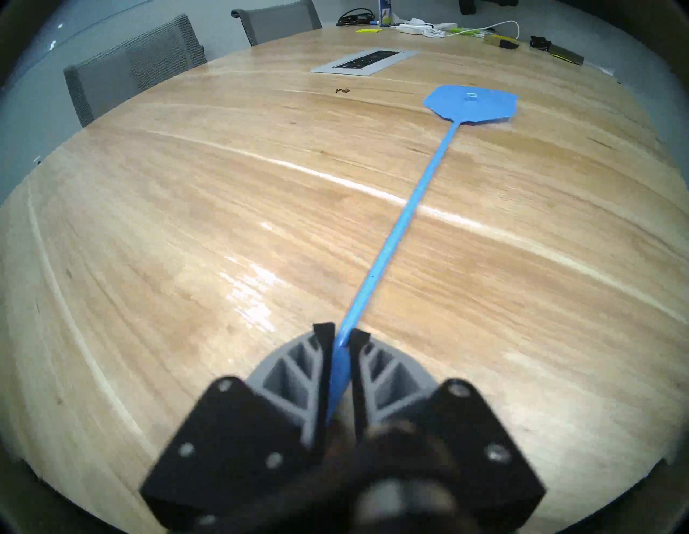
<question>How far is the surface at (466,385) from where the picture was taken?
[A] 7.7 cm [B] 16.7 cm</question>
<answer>[A]</answer>
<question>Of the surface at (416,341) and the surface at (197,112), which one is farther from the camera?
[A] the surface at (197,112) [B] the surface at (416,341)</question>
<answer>[A]</answer>
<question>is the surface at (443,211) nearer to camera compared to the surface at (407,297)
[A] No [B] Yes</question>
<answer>[A]</answer>
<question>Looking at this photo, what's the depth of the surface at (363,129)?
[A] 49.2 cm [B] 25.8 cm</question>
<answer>[B]</answer>
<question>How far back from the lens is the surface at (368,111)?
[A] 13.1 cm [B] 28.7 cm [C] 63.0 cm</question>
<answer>[B]</answer>
